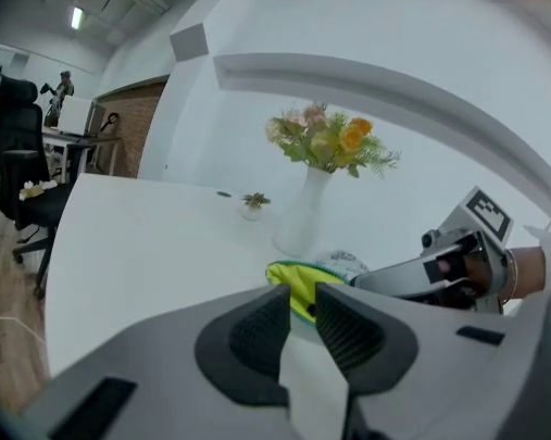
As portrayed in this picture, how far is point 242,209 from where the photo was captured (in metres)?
0.499

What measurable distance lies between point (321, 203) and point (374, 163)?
14.2cm

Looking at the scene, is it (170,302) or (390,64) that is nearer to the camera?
(170,302)

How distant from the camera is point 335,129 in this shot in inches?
11.03

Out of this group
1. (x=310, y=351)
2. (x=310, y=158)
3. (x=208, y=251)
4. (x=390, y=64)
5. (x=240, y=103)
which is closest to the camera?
(x=310, y=351)

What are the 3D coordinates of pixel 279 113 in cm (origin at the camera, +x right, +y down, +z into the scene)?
(0.9, -53.9, 73.5)

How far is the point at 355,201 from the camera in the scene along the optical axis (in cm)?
63.4

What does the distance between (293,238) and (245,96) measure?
920 millimetres

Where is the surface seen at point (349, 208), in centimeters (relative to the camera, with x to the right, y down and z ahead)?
(31.4, -4.8, 64.9)

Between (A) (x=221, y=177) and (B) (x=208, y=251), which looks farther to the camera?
(A) (x=221, y=177)

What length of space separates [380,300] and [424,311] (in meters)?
0.022

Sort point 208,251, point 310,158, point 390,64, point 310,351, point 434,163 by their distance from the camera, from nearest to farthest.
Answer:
point 310,351 → point 208,251 → point 310,158 → point 390,64 → point 434,163

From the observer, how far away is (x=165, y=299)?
16.6 centimetres

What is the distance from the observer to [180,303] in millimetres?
169

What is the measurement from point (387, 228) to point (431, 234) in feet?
1.748

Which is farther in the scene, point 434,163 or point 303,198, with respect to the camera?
point 434,163

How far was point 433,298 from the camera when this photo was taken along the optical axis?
9.7cm

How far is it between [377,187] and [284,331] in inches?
26.39

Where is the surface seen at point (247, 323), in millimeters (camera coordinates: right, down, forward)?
(-14, 49, 72)

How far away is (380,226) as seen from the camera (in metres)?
0.599

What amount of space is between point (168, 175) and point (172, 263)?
93.6 centimetres

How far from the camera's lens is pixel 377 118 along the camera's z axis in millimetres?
542

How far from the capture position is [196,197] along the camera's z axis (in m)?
0.542
